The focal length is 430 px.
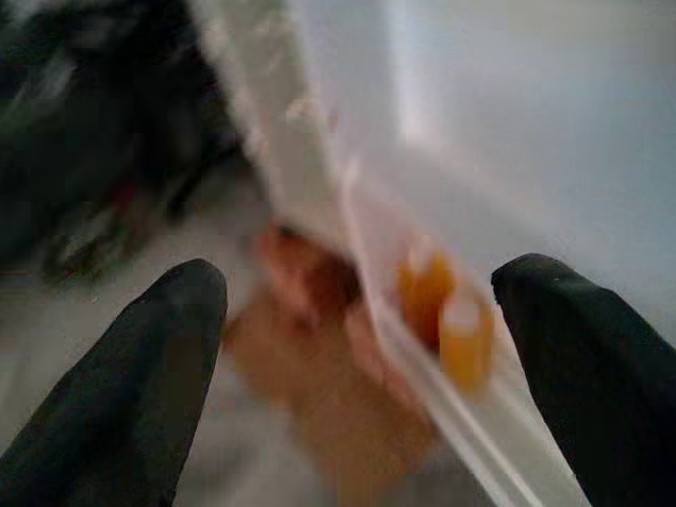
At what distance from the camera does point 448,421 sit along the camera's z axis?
495mm

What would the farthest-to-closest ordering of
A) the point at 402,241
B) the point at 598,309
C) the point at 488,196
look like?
the point at 402,241 → the point at 488,196 → the point at 598,309

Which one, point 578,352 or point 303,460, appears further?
point 303,460

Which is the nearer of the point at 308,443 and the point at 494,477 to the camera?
the point at 494,477

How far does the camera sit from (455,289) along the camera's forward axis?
0.50 m

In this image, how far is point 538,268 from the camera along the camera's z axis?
89 mm

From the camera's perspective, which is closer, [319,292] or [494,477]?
[494,477]

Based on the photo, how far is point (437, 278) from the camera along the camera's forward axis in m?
0.49

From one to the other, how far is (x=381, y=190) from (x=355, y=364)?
0.64 metres

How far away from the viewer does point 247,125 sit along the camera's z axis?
808 mm

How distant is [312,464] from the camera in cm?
83.9

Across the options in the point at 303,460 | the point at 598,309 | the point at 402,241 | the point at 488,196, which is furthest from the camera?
the point at 303,460

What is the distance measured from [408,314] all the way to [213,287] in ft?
1.53

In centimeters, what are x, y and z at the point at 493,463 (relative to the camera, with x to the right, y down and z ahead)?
(15.7, 21.3, 43.3)

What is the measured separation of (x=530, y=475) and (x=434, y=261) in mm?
230

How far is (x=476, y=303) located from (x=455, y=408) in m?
0.12

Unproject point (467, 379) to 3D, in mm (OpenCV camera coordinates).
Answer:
(146, 142, 483)

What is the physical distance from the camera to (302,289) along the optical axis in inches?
37.73

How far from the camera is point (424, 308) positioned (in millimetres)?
517

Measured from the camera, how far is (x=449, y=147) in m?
0.34

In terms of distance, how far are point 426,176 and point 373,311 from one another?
0.26 meters

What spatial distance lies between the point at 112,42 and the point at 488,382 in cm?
110.7

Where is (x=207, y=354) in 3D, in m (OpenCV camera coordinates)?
(-0.027, 0.020, 0.087)
